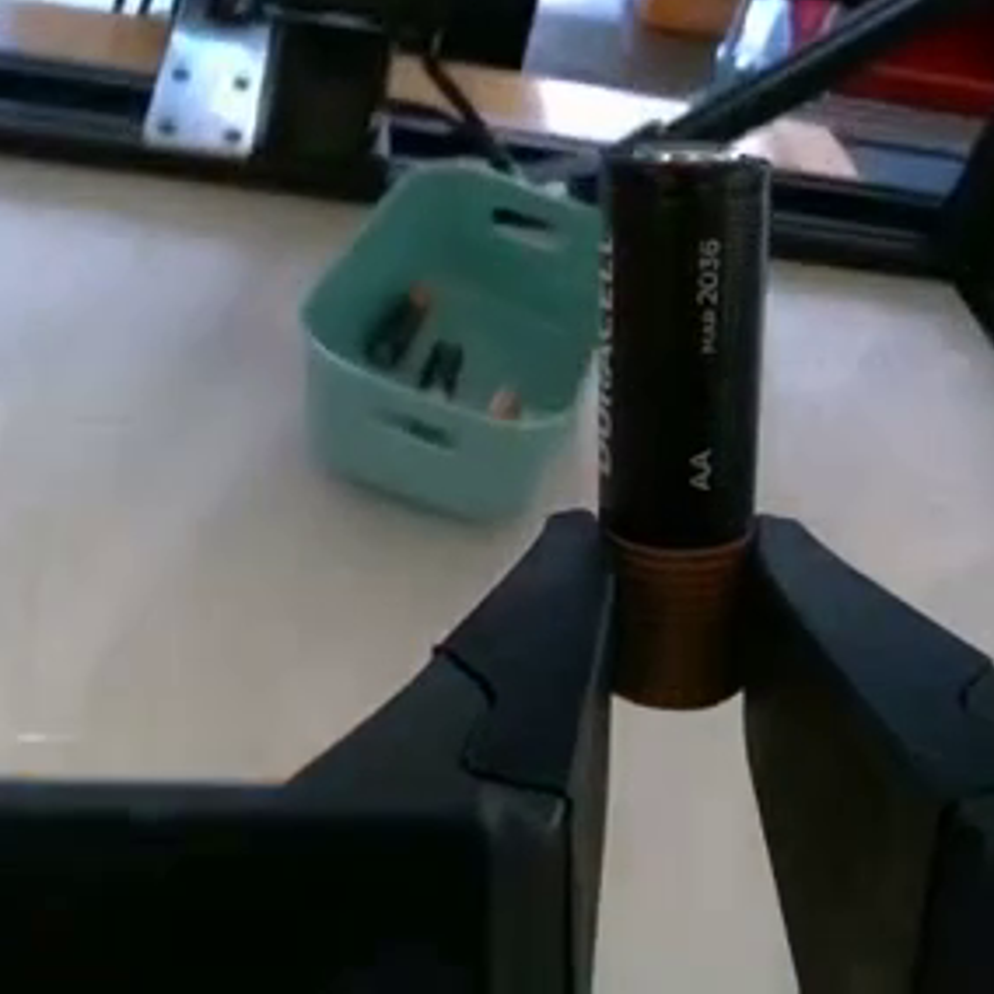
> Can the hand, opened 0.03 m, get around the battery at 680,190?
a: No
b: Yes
b
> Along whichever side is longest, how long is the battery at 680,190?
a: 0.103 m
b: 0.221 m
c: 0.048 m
c
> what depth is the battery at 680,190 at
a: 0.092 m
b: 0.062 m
a
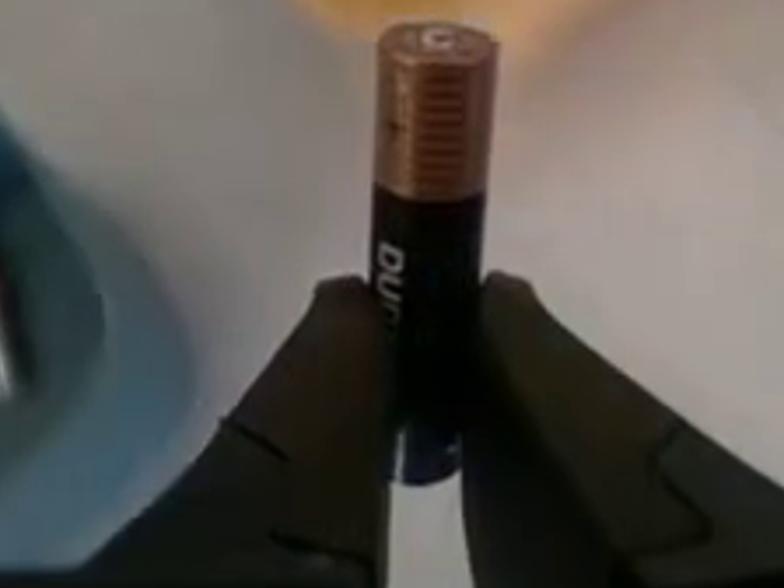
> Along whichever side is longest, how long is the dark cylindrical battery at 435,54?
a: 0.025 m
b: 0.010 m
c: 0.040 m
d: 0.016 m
c
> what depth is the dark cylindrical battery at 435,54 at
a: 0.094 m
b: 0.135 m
a
